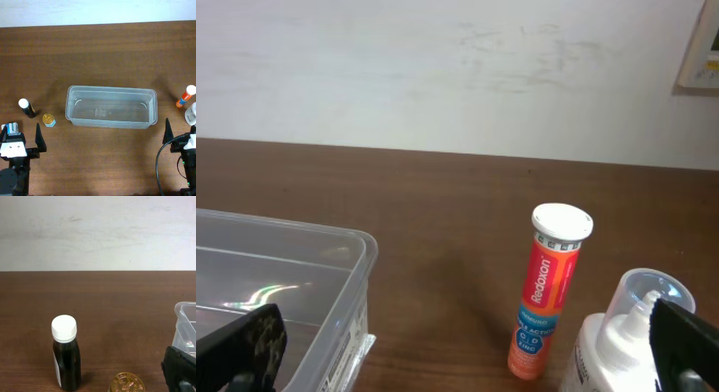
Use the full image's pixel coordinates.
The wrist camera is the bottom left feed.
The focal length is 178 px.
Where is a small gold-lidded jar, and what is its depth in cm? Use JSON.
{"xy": [126, 382], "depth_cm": 20.5}
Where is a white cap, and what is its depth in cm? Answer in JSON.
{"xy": [64, 328], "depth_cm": 20.3}
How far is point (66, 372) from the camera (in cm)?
22.4
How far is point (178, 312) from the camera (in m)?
0.257
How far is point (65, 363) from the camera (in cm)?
21.8
